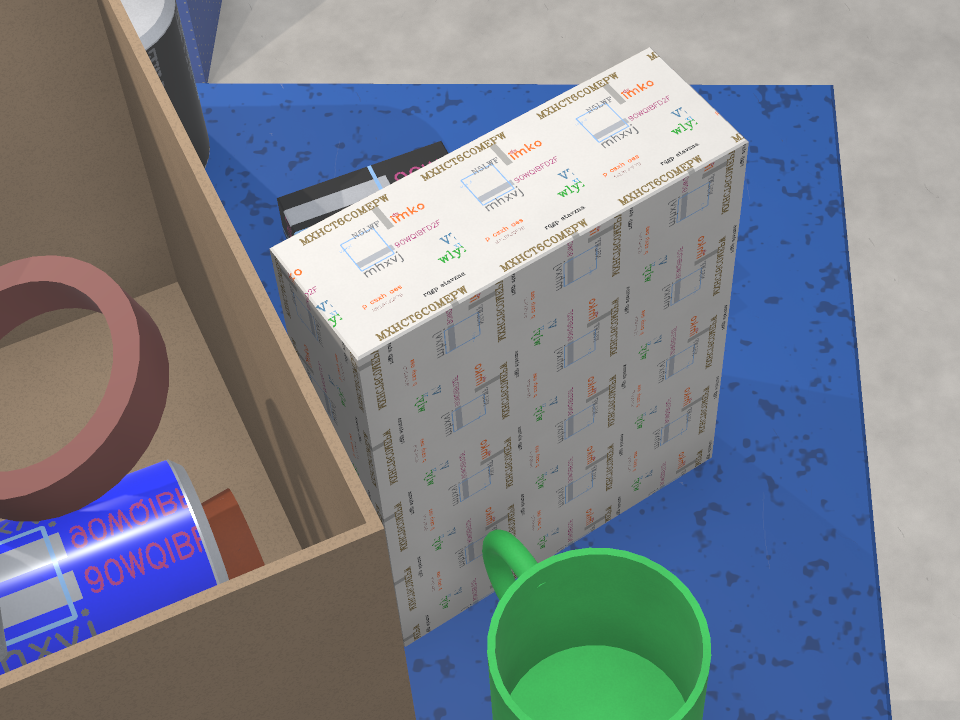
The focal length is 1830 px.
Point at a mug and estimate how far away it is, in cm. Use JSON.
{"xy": [592, 637], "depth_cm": 76.9}
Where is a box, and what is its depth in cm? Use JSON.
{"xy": [526, 326], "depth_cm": 65.7}
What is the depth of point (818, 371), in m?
0.856
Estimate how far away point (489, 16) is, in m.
2.215
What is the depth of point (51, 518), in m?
0.670
